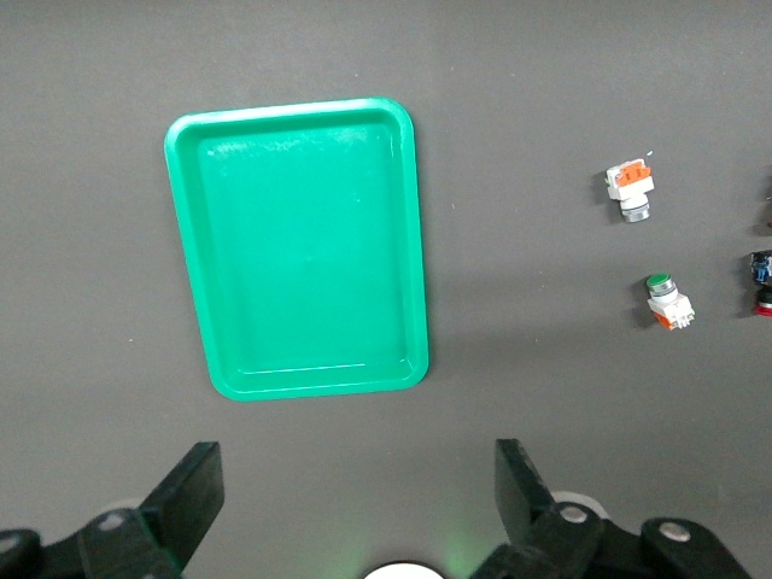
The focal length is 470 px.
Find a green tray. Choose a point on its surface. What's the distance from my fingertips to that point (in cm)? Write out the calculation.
Where the fingertips would meet: pixel (360, 471), depth ≈ 16.4 cm
Green tray: pixel (296, 196), depth ≈ 53.2 cm
Ahead = object depth − fingertip depth = 53.2 − 16.4 = 36.8 cm
Right of the fingertips ≈ -9.6 cm
Down from the fingertips ≈ -17.4 cm
Total distance = √(ahead² + right² + down²) = √(36.8² + (-9.6)² + (-17.4)²) = 41.8 cm
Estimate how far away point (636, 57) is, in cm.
49.5
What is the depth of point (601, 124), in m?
0.512
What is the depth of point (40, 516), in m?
0.648
